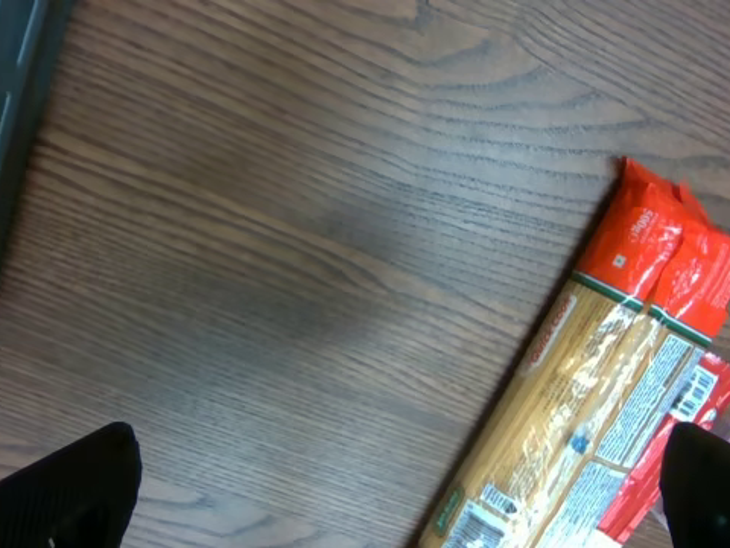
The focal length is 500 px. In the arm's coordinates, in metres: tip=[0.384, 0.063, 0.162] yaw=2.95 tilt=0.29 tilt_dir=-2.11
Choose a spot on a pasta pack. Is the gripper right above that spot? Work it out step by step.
Pasta pack: pixel (618, 381)
Where the gripper would land: (358, 279)
Error right in the image ≈ 0.131 m
Error up in the image ≈ -0.048 m
Image right, in the arm's axes = (cos(yaw), sin(yaw)) = (cos(2.95), sin(2.95)) = (-0.982, 0.190)
Image up, in the arm's axes = (-sin(yaw), cos(yaw)) = (-0.190, -0.982)
Move = error right × image right + error up × image up = 0.131 × (-0.982, 0.190) + (-0.048) × (-0.190, -0.982) = (-0.120, 0.072) m
Target = tip + move = (0.384, 0.063) + (-0.120, 0.072) = (0.264, 0.135) m
Length of the move = √((-0.120)² + 0.072²) = 0.140 m
Lined up (within 0.02 m)? 0.140 ≥ 0.02, so no
